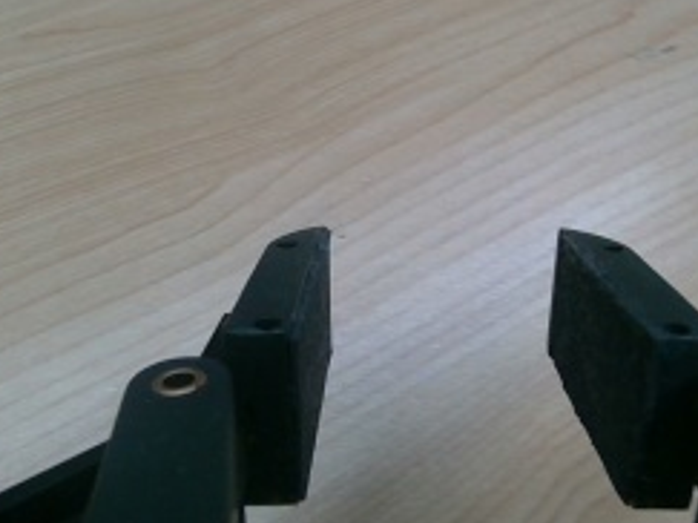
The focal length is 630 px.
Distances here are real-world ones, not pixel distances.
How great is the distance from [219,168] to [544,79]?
10.8 cm

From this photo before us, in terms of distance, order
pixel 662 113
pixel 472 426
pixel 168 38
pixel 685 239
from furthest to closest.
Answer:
pixel 168 38 → pixel 662 113 → pixel 685 239 → pixel 472 426

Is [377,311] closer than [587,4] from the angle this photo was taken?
Yes

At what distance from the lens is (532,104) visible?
194 millimetres

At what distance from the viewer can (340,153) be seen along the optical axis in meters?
0.19

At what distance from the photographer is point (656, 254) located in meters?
0.16

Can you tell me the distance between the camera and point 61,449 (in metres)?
0.14

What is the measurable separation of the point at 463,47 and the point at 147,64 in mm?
106

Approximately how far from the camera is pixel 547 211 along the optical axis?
0.563 ft

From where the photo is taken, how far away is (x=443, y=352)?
15.1cm

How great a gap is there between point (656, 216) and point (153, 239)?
0.455 ft

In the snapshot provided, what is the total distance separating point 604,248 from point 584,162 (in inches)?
3.78

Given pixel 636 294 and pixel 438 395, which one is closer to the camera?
pixel 636 294

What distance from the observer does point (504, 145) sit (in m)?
0.18

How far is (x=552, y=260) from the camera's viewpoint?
163mm

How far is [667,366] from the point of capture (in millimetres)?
70

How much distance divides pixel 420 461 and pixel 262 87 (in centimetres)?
12.7

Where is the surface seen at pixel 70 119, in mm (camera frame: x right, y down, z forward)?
(-86, -44, 197)

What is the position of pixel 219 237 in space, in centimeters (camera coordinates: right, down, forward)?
(-3.5, -0.7, 17.2)

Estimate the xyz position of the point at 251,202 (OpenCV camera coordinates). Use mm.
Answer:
(-27, -17, 178)

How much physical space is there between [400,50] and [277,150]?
5.9 cm

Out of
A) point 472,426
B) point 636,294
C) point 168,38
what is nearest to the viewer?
point 636,294

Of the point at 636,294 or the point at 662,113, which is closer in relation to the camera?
the point at 636,294
